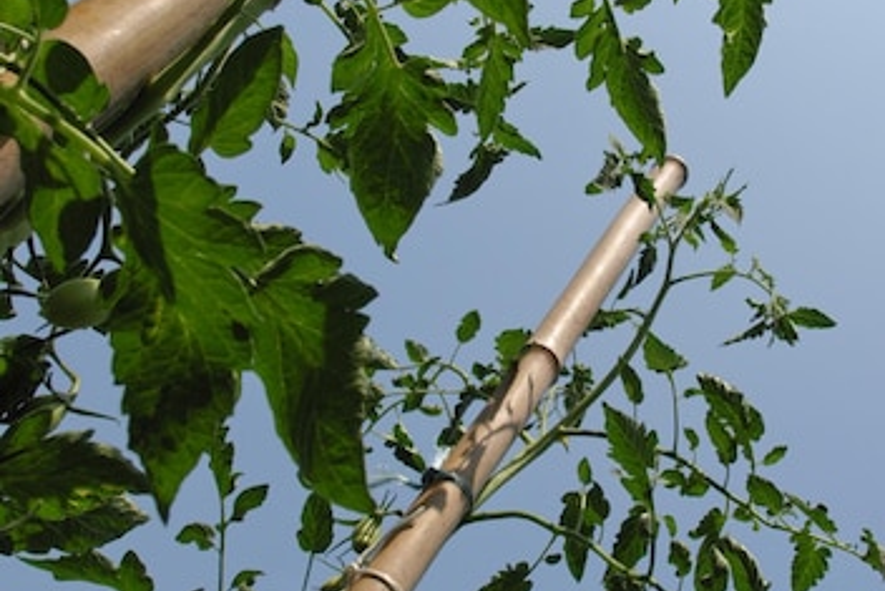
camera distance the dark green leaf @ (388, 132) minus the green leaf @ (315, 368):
11.7 centimetres
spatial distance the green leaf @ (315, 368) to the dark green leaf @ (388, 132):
13.5 centimetres
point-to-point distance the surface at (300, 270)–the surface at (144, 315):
4.1 centimetres
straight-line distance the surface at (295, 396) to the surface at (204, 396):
2.3 centimetres
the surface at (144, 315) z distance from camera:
42.6 centimetres
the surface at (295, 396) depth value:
43.2 centimetres
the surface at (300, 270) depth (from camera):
44.2 centimetres
